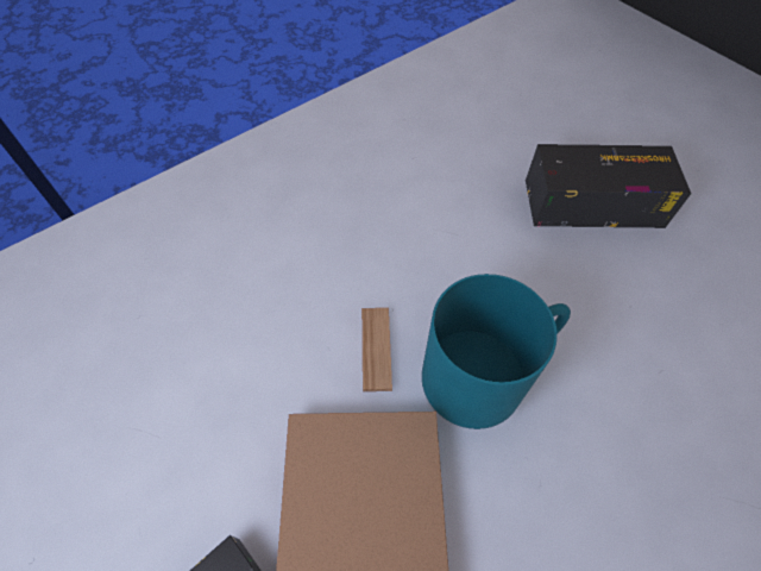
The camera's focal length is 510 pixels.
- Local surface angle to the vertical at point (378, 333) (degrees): 90°
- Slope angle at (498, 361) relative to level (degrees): 0°
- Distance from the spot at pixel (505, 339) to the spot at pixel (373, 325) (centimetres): 13 cm
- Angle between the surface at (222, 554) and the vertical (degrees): 90°
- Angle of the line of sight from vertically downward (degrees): 32°
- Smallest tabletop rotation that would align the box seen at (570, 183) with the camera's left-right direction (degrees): 1°
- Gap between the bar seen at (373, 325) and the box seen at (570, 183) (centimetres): 21 cm
